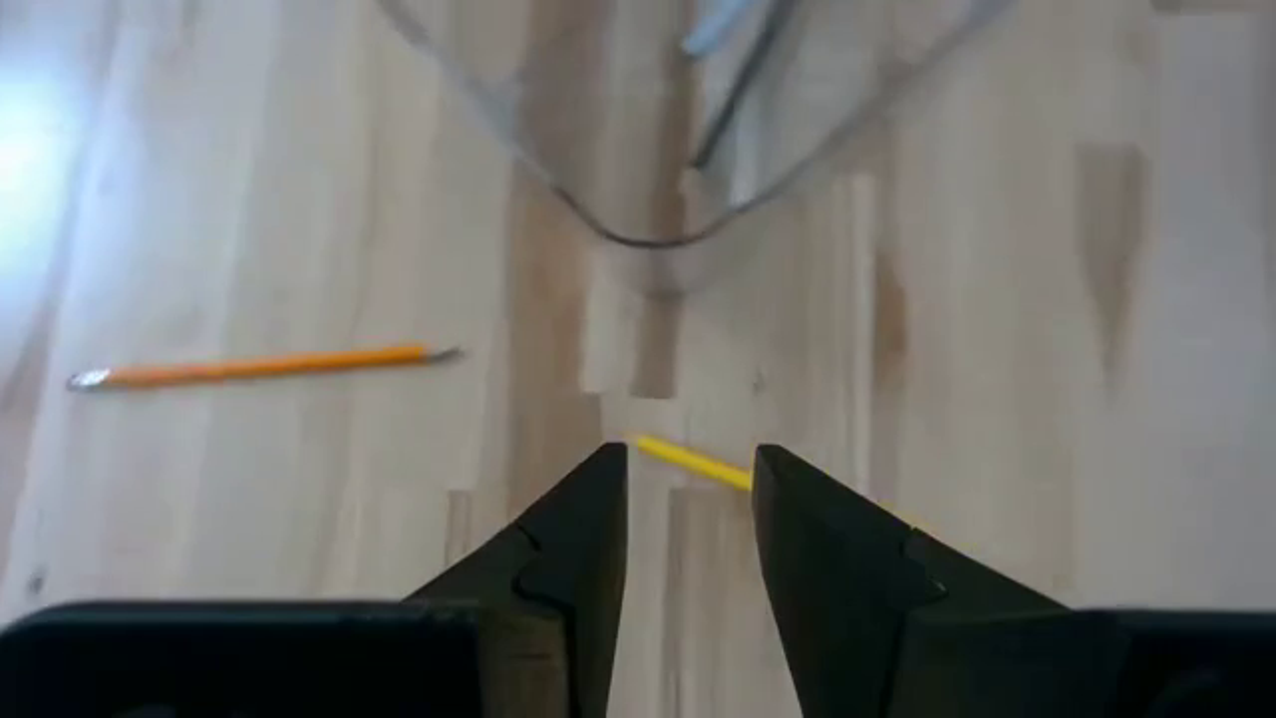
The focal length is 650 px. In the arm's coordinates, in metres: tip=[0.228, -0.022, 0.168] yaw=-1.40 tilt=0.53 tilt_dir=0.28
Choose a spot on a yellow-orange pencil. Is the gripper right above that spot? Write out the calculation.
Yellow-orange pencil: at (728, 469)
Where the gripper would land: (692, 479)
Gap right in the image ≈ 0.016 m
Gap up in the image ≈ 0.004 m
Image right, in the arm's axes = (cos(yaw), sin(yaw)) = (cos(-1.40), sin(-1.40)) = (0.170, -0.985)
Image up, in the arm's axes = (-sin(yaw), cos(yaw)) = (0.985, 0.170)
Move = gap right × image right + gap up × image up = 0.016 × (0.170, -0.985) + 0.004 × (0.985, 0.170) = (0.007, -0.015) m
New position = tip + move = (0.228, -0.022) + (0.007, -0.015) = (0.235, -0.037) m
Length of the move = √(0.007² + (-0.015)²) = 0.017 m
Lined up (within 0.02 m)? 0.017 < 0.02, so yes
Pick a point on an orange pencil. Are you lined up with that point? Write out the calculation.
Orange pencil: at (134, 377)
Where the gripper would land: (692, 479)
Gap right in the image ≈ -0.272 m
Gap up in the image ≈ 0.049 m
Image right, in the arm's axes = (cos(yaw), sin(yaw)) = (cos(-1.40), sin(-1.40)) = (0.170, -0.985)
Image up, in the arm's axes = (-sin(yaw), cos(yaw)) = (0.985, 0.170)
Move = gap right × image right + gap up × image up = -0.272 × (0.170, -0.985) + 0.049 × (0.985, 0.170) = (0.002, 0.276) m
New position = tip + move = (0.228, -0.022) + (0.002, 0.276) = (0.230, 0.254) m
Length of the move = √(0.002² + 0.276²) = 0.276 m
Lined up (within 0.02 m)? 0.276 ≥ 0.02, so no
